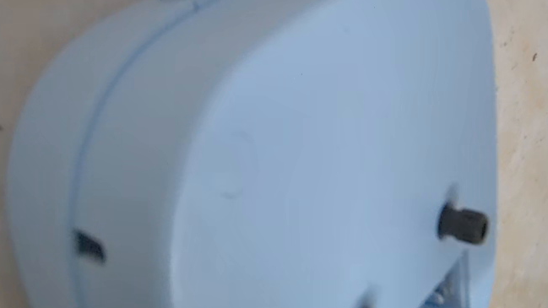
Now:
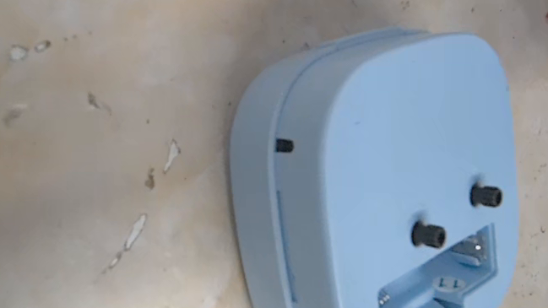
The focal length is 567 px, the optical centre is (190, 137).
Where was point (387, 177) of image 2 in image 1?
[303, 262]
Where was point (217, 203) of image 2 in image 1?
out of view
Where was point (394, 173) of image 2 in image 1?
[316, 248]
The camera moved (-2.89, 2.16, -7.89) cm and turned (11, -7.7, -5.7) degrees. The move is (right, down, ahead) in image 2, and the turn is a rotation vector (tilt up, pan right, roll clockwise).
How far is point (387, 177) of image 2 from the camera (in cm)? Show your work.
Same point in image 1: (303, 262)
Lens distortion: small, but non-square pixels can throw off triangulation
Depth by eye ≈ 14.7 cm
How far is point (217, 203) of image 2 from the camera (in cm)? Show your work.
Same point in image 1: out of view, so can't triangulate
Depth by eye ≈ 16.4 cm
